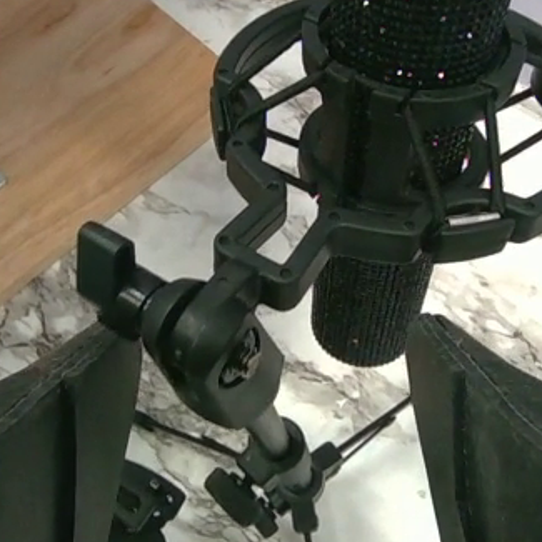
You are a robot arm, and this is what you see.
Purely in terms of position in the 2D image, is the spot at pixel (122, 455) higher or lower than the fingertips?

Lower

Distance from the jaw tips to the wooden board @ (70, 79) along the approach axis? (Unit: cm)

About 32.2cm

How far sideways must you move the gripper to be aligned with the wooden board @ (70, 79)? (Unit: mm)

Left: 159mm

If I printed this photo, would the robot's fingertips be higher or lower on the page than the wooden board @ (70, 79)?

Lower

